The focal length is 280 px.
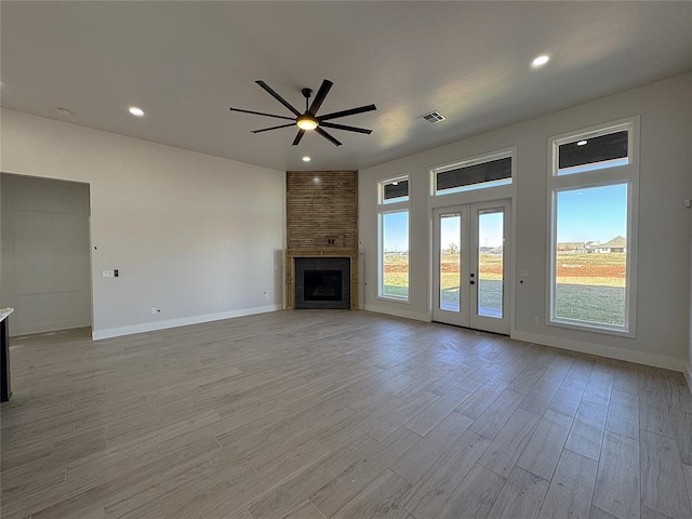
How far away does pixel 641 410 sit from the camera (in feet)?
8.50

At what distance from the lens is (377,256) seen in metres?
7.06

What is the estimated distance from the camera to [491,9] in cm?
242

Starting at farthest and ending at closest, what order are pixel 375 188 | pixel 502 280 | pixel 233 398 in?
pixel 375 188 > pixel 502 280 > pixel 233 398

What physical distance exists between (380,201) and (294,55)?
433cm

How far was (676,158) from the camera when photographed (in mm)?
3441

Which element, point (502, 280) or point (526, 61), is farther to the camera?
point (502, 280)

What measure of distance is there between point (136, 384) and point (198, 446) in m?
1.58

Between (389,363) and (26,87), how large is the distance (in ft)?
18.8

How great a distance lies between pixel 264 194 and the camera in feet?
23.3

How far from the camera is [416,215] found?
245 inches

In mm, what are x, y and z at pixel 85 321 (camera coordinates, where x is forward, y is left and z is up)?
(5902, 5397, -1290)

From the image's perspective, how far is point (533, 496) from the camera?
168 cm

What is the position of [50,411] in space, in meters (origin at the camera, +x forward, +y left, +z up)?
(2.64, 2.75, -1.41)

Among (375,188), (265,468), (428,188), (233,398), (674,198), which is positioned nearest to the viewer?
(265,468)

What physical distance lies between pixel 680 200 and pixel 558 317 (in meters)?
2.01

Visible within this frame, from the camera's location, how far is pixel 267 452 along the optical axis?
2.07 meters

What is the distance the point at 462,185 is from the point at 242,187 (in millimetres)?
4841

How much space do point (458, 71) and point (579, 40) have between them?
1092 mm

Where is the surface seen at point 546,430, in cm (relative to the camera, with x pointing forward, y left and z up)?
(231, -163, -139)

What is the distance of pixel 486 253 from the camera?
5211 mm

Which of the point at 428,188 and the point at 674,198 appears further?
the point at 428,188

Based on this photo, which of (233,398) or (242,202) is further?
(242,202)
